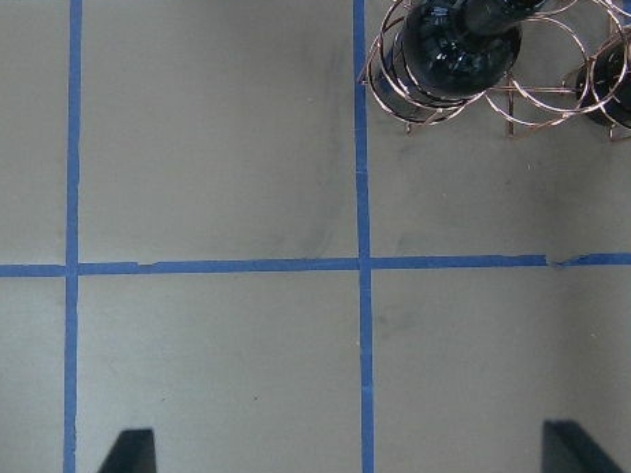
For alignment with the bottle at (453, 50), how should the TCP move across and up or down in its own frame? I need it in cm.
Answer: right by 7.7 centimeters, up by 12.8 centimeters
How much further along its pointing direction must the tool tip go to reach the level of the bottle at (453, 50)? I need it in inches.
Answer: 8.5 inches
